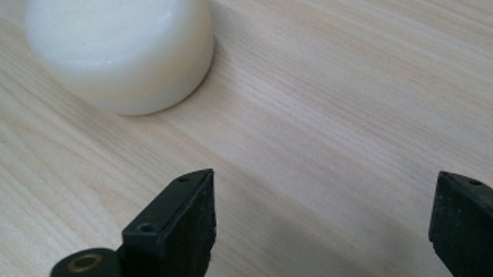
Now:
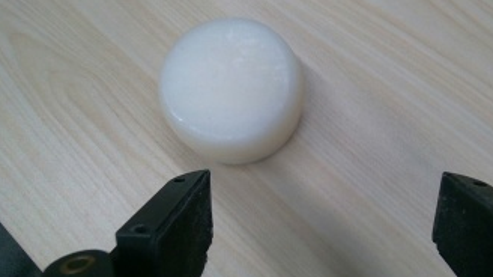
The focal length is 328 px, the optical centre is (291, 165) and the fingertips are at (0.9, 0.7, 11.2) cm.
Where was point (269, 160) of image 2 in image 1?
[186, 106]
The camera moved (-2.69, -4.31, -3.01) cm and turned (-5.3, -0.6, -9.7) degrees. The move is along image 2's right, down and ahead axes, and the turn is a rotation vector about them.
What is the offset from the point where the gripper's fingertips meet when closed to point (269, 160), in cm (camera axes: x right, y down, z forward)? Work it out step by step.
Match in image 1: (186, 106)
Lens distortion: small
Corrected for the turn = (186, 106) rotated by (5.3, 0.6, 9.7) degrees = (202, 57)
Shift in y = 57 − 160 = -103 px
Pixels from centre = 57 − 165 = -108 px
Depth = (focal length × move down − pixels from centre × move ahead) ÷ shift = (328 × (-4.31) − (-108) × (-3.01)) ÷ (-103) = (-1413.68 − 325.08) ÷ (-103) = -1738.76 ÷ (-103) = 16.9 cm
Right of the camera = (x − centre x) × depth ÷ focal length = (269 − 291) × 16.9 ÷ 328 = -1.1 cm
Down from the camera = (y − centre y) × depth ÷ focal length = (160 − 165) × 16.9 ÷ 328 = -0.3 cm
From the fingertips = (right, down, depth) − fingertips = (-1.1, -0.3, 16.9) − (0.9, 0.7, 11.2) = (-2.0, -1.0, 5.7) cm
Between the fingers? no
